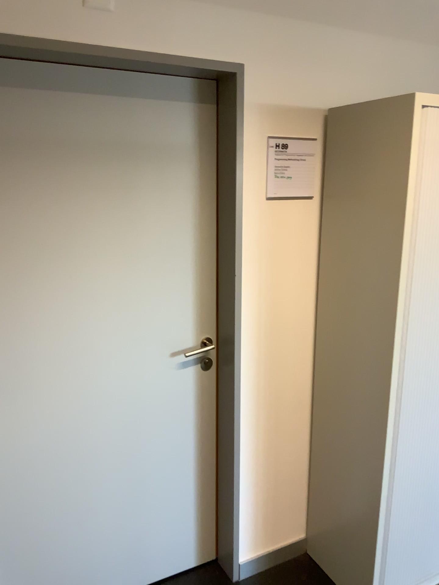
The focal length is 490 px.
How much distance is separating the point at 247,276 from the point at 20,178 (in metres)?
0.83

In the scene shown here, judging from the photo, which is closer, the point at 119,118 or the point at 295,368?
the point at 119,118

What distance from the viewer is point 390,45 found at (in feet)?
6.22

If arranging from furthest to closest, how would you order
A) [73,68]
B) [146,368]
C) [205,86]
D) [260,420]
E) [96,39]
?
[260,420] > [146,368] > [205,86] > [73,68] > [96,39]

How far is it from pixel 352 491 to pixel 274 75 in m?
1.57

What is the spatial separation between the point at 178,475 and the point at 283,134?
1.40 metres

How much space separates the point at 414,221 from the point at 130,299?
98cm

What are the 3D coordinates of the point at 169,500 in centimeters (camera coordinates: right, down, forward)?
(-20, 88, 199)

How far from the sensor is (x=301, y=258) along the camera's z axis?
1.89 meters

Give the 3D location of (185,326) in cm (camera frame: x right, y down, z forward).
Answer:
(-13, 16, 188)

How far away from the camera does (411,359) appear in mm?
1666

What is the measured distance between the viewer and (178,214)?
1.77 m

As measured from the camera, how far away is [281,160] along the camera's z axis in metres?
1.77

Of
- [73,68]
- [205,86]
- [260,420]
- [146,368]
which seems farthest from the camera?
[260,420]

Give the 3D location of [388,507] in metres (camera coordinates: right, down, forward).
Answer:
(0.62, 0.81, 1.78)

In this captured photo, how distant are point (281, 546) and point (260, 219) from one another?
1441 millimetres

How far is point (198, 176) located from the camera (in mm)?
1776

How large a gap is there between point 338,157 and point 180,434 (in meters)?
1.23

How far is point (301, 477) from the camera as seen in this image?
2133mm

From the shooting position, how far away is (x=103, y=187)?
5.31 feet

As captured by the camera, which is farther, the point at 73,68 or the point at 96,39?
the point at 73,68

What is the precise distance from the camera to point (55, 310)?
1624mm
